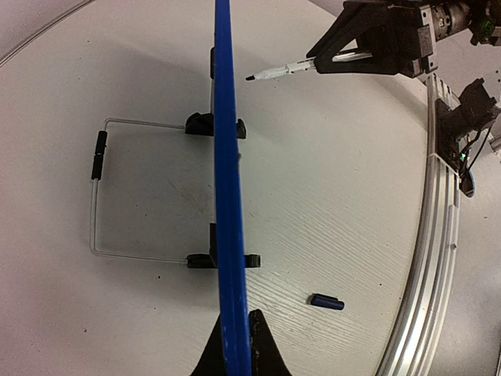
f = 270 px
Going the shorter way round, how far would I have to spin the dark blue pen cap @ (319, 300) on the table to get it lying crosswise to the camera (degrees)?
14 deg
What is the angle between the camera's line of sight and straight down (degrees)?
27 deg
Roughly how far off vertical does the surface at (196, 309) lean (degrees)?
90 deg
